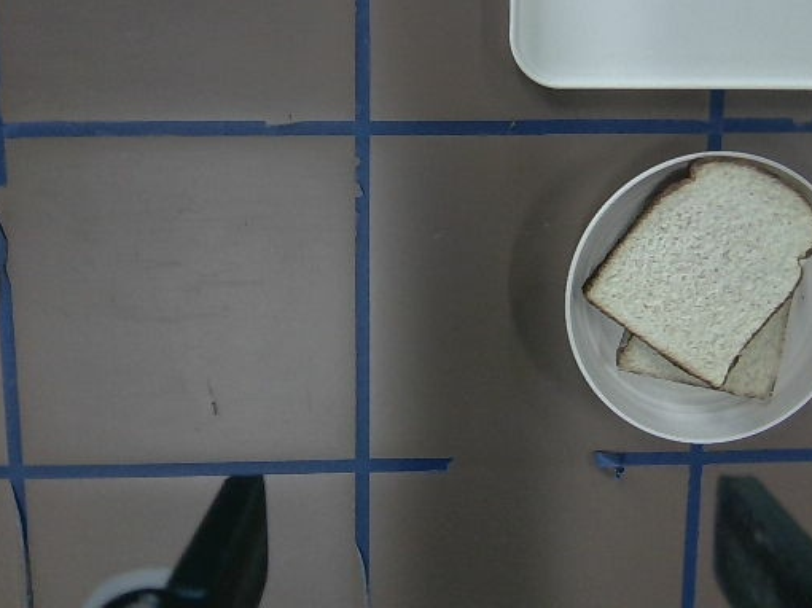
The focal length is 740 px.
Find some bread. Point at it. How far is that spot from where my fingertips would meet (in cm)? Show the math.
Where the fingertips would meet: at (484, 493), depth ~ 16.0 cm
Bread: at (704, 265), depth ~ 47.7 cm
Forward = object depth - fingertip depth = 47.7 - 16.0 = 31.7 cm
Right of the fingertips ~ 16.5 cm
Down from the fingertips ~ -3.2 cm
Straight-line distance = sqrt(forward**2 + right**2 + down**2) = sqrt(31.7**2 + 16.5**2 + (-3.2)**2) = 35.9 cm
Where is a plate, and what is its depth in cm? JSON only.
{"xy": [669, 409], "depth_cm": 50.6}
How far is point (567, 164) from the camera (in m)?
0.492
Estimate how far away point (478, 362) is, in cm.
50.9
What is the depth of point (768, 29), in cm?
48.3
